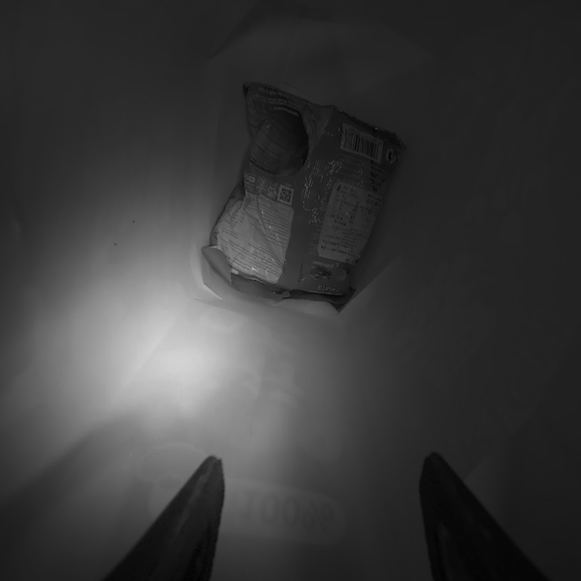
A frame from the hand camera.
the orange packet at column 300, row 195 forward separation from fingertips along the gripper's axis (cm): 20.4
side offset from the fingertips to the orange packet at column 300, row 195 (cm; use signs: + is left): +1.4
